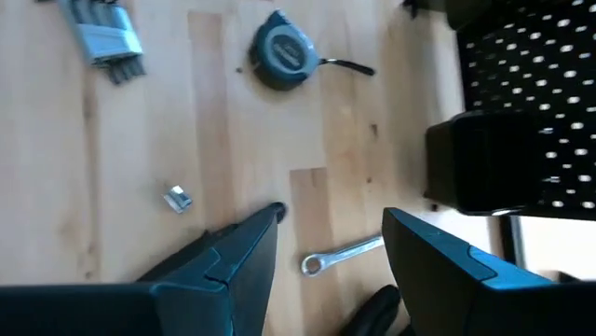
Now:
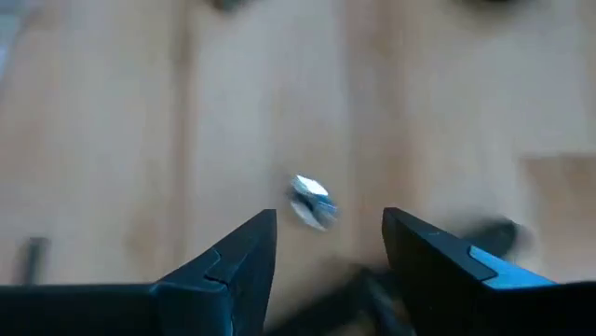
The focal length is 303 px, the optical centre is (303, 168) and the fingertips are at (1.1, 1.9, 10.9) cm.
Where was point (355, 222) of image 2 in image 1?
[202, 207]
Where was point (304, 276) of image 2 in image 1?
[174, 238]
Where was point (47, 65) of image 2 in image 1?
out of view
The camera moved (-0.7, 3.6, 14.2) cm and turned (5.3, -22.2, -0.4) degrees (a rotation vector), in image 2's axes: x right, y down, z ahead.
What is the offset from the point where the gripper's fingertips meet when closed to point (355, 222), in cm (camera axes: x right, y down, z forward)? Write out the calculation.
Match in image 1: (202, 207)
Lens distortion: small
Without the rotation = (202, 207) rotated by (-5.3, 22.2, 0.4) degrees = (322, 233)
Disparity in x = 322 - 355 = -33 px
Pixels from centre = 322 - 303 = 19 px
Depth = (focal length * move right - pixels from centre * move ahead) / disparity = (303 * (-0.7) - 19 * 14.2) / (-33) = (-212.1 - 269.8) / (-33) = -481.9 / (-33) = 14.6 cm
Right of the camera = (x - centre x) * depth / focal length = (355 - 303) * 14.6 / 303 = 2.5 cm
Down from the camera = (y - centre y) * depth / focal length = (222 - 168) * 14.6 / 303 = 2.6 cm
From the fingertips = (right, down, depth) - fingertips = (2.5, 2.6, 14.6) - (1.1, 1.9, 10.9) = (1.4, 0.7, 3.7) cm
Between the fingers? no
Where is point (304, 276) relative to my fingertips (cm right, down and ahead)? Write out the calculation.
Match in image 1: (174, 238)
Lens distortion: small, but the point shifts too little to triangulate reliably
Estimated depth: about 14.1 cm
Right of the camera = (x - centre x) * depth / focal length = (304 - 303) * 14.1 / 303 = 0.0 cm
Down from the camera = (y - centre y) * depth / focal length = (276 - 168) * 14.1 / 303 = 5.0 cm
From the fingertips = (right, down, depth) - fingertips = (0.0, 5.0, 14.1) - (1.1, 1.9, 10.9) = (-1.1, 3.1, 3.2) cm
Between the fingers? no
